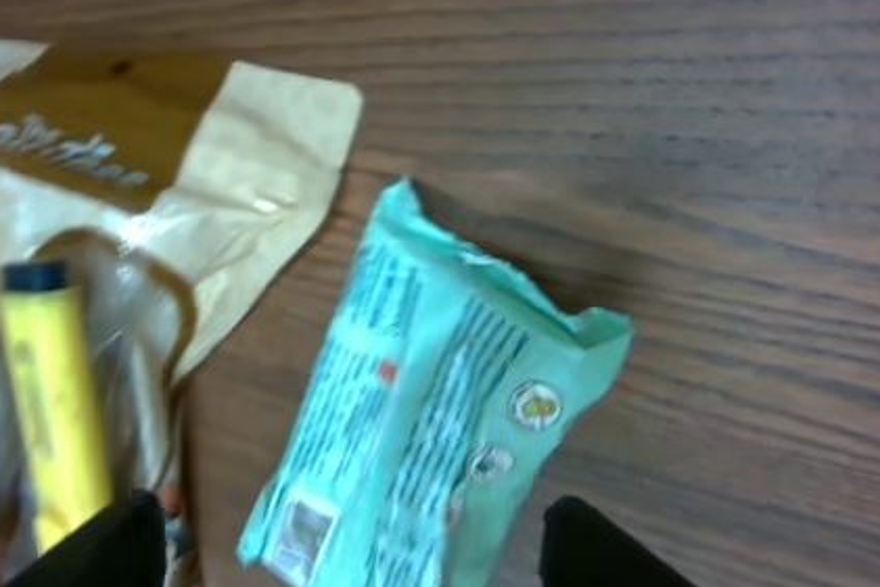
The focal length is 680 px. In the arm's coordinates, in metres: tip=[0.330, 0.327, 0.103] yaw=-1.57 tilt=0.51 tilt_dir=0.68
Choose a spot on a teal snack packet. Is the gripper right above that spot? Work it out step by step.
Teal snack packet: pixel (419, 431)
Going straight down, the gripper lands at: (463, 412)
Offset right in the picture ≈ -0.012 m
Offset up in the picture ≈ -0.007 m
Picture right, in the arm's axes = (cos(yaw), sin(yaw)) = (cos(-1.57), sin(-1.57)) = (0.001, -1.000)
Picture up, in the arm's axes = (-sin(yaw), cos(yaw)) = (1.000, 0.001)
Move = offset right × picture right + offset up × picture up = -0.012 × (0.001, -1.000) + (-0.007) × (1.000, 0.001) = (-0.007, 0.012) m
Goal = tip + move = (0.330, 0.327) + (-0.007, 0.012) = (0.323, 0.339) m
Distance to move = √((-0.007)² + 0.012²) = 0.014 m
Lined up (within 0.02 m)? 0.014 < 0.02, so yes
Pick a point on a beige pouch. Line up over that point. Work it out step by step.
Beige pouch: pixel (118, 138)
Going straight down, the gripper lands at: (463, 412)
Offset right in the picture ≈ -0.104 m
Offset up in the picture ≈ 0.072 m
Picture right, in the arm's axes = (cos(yaw), sin(yaw)) = (cos(-1.57), sin(-1.57)) = (0.001, -1.000)
Picture up, in the arm's axes = (-sin(yaw), cos(yaw)) = (1.000, 0.001)
Move = offset right × picture right + offset up × picture up = -0.104 × (0.001, -1.000) + 0.072 × (1.000, 0.001) = (0.072, 0.104) m
Goal = tip + move = (0.330, 0.327) + (0.072, 0.104) = (0.402, 0.431) m
Distance to move = √(0.072² + 0.104²) = 0.126 m
Lined up before the move (within 0.02 m)? 0.126 ≥ 0.02, so no
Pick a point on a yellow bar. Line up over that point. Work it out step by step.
Yellow bar: pixel (55, 397)
Going straight down, the gripper lands at: (463, 412)
Offset right in the picture ≈ -0.112 m
Offset up in the picture ≈ -0.002 m
Picture right, in the arm's axes = (cos(yaw), sin(yaw)) = (cos(-1.57), sin(-1.57)) = (0.001, -1.000)
Picture up, in the arm's axes = (-sin(yaw), cos(yaw)) = (1.000, 0.001)
Move = offset right × picture right + offset up × picture up = -0.112 × (0.001, -1.000) + (-0.002) × (1.000, 0.001) = (-0.002, 0.112) m
Goal = tip + move = (0.330, 0.327) + (-0.002, 0.112) = (0.328, 0.439) m
Distance to move = √((-0.002)² + 0.112²) = 0.112 m
Lined up before the move (within 0.02 m)? 0.112 ≥ 0.02, so no
